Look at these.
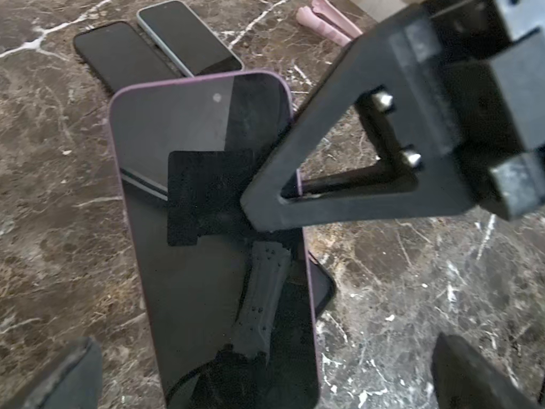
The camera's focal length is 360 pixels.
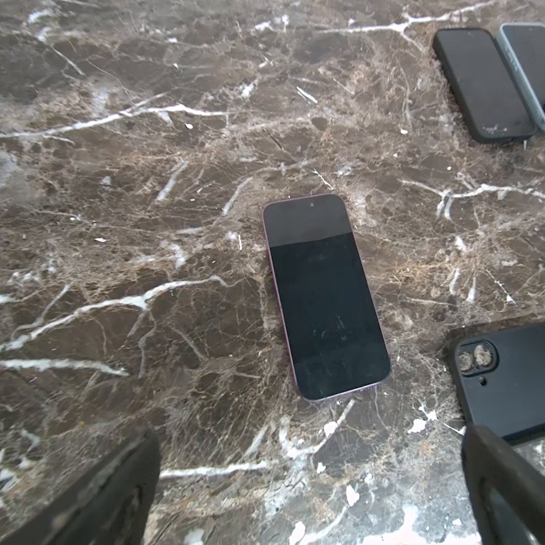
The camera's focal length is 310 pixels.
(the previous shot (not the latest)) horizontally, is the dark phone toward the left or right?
Left.

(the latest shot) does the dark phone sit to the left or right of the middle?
Right.

